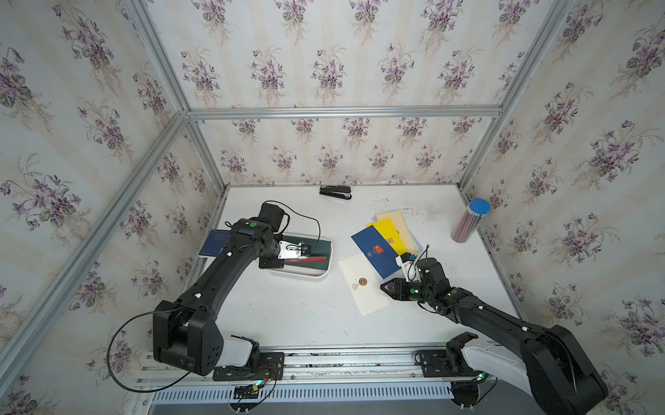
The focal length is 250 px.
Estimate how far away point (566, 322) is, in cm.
74.1
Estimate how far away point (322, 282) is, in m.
0.92
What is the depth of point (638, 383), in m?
0.57
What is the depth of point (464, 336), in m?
0.68
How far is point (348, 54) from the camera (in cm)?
84.8
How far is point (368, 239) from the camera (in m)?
1.04
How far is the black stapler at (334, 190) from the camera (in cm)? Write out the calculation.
True size ≈ 15.7 cm
Opposite edges: (318, 188), (351, 193)
Size in the image = √((351 − 318)² + (193 − 188)²) = 33 px
Distance = focal length × true size ÷ size in the image = 250 × 15.7 ÷ 33 = 118.9 cm
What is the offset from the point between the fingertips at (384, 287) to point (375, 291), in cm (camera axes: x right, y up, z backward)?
-2.6, -2.7, -3.9
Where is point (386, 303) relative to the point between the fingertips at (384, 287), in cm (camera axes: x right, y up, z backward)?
1.0, -6.2, -1.5
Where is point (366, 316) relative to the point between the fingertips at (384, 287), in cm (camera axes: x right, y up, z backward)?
-6.4, -9.2, 1.8
